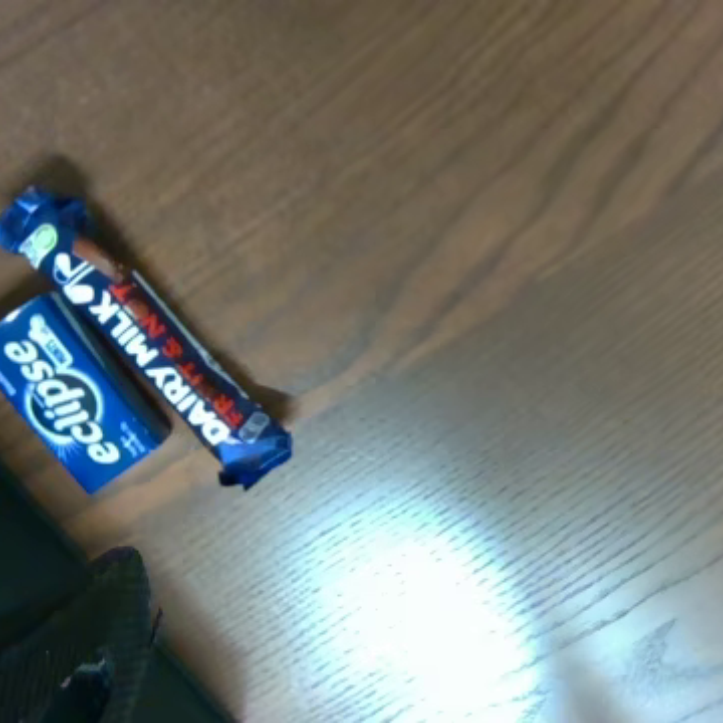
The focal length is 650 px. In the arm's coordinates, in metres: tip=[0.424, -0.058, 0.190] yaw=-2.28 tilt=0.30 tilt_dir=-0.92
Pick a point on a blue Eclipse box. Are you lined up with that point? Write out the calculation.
Blue Eclipse box: at (63, 382)
Spot straight below the gripper: (406, 377)
Error right in the picture ≈ -0.139 m
Error up in the picture ≈ 0.003 m
Picture right, in the arm's axes = (cos(yaw), sin(yaw)) = (cos(-2.28), sin(-2.28)) = (-0.651, -0.759)
Picture up, in the arm's axes = (-sin(yaw), cos(yaw)) = (0.759, -0.651)
Move = error right × picture right + error up × picture up = -0.139 × (-0.651, -0.759) + 0.003 × (0.759, -0.651) = (0.093, 0.104) m
Goal = tip + move = (0.424, -0.058) + (0.093, 0.104) = (0.517, 0.046) m
Distance to move = √(0.093² + 0.104²) = 0.140 m
Lined up (within 0.02 m)? 0.140 ≥ 0.02, so no
